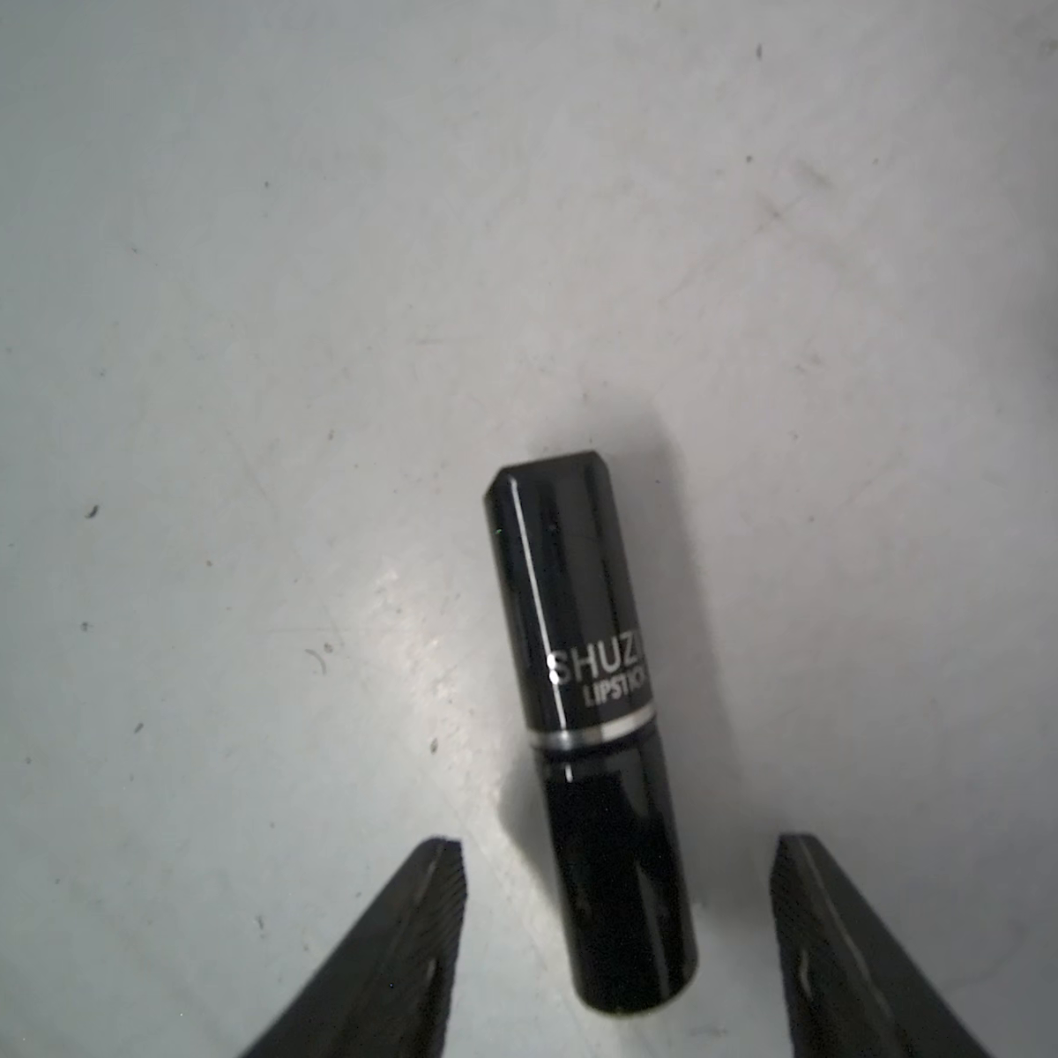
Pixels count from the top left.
The real width of the black lipstick at pixel 579,651 is roughly 1.9 cm.
